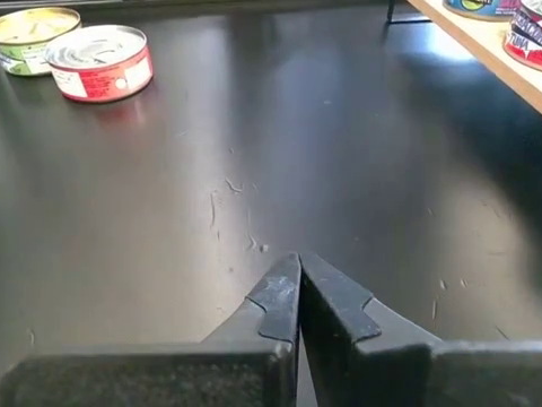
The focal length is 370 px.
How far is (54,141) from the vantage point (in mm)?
271

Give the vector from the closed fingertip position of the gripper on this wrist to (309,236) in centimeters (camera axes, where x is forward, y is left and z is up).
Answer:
(10.1, -1.3, 0.0)

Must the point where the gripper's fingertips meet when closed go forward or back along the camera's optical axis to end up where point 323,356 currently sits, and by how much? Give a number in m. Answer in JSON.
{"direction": "back", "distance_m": 0.032}

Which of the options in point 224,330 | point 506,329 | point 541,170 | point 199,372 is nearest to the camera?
point 199,372

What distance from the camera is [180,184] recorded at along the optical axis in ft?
0.787

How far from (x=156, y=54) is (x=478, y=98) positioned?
30.7 cm

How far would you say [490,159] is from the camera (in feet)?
0.852

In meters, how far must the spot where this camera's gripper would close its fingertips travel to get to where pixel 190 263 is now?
0.103

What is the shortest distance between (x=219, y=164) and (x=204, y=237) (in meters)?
0.064

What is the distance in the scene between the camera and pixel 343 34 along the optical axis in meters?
0.410

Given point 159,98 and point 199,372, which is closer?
point 199,372

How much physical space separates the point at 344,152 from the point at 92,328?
0.192 m

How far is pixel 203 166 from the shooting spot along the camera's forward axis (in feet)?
0.826

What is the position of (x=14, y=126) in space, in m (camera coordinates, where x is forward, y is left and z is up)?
(0.285, 0.203, 0.061)

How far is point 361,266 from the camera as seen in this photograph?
0.644ft

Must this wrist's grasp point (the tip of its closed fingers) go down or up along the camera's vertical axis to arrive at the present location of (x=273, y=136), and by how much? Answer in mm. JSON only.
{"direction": "up", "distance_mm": 70}

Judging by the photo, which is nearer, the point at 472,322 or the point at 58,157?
the point at 472,322

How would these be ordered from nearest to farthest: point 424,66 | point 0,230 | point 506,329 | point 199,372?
1. point 199,372
2. point 506,329
3. point 0,230
4. point 424,66

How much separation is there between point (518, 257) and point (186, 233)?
185mm

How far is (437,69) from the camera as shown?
35.3 cm

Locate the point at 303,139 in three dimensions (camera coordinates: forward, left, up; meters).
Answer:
(0.274, -0.024, 0.047)

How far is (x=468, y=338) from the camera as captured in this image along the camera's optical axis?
169mm

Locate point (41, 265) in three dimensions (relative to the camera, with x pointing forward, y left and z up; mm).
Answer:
(195, 124, -33)

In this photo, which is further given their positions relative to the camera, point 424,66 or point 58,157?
point 424,66

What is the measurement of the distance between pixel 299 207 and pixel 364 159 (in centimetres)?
6.6

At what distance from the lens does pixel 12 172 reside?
0.247m

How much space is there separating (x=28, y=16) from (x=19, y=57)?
0.059 meters
